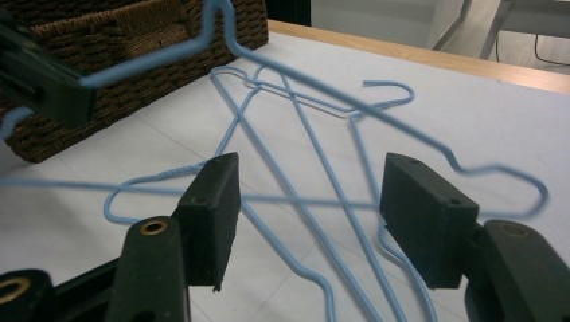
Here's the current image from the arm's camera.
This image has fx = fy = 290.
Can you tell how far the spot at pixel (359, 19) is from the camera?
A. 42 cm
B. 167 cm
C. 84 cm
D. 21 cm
B.
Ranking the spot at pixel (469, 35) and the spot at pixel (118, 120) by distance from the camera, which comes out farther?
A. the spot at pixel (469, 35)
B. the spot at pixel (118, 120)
A.
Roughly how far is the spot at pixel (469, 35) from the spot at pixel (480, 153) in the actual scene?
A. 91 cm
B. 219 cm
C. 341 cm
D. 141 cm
B.
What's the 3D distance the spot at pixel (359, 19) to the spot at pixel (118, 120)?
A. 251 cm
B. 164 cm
B.
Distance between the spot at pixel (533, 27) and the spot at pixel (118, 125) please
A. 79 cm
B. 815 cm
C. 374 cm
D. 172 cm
D.
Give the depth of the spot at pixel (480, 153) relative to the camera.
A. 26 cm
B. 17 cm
A.
